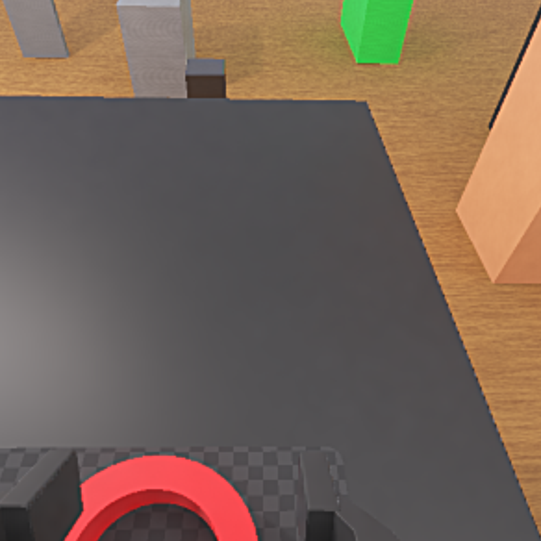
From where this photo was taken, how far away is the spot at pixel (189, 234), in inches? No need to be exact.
roughly 16in
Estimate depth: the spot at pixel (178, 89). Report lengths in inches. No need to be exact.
roughly 81in
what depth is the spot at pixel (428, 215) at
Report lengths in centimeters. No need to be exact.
roughly 150cm
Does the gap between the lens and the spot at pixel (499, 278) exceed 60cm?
yes
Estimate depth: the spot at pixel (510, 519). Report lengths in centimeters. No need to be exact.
roughly 23cm
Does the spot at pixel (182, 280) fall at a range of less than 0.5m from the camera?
yes
